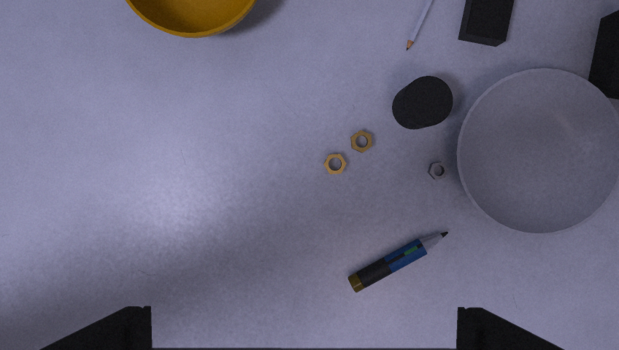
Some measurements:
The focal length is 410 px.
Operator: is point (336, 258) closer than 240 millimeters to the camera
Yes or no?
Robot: No
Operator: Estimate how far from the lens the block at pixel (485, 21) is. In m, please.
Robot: Roughly 0.381 meters
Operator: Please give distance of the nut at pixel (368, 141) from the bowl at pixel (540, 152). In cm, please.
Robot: Roughly 17.1 centimeters
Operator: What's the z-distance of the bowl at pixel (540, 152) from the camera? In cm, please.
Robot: Roughly 40.4 centimeters
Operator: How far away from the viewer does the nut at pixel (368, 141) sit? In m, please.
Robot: Roughly 0.399 meters
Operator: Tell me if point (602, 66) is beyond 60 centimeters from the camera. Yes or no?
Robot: No
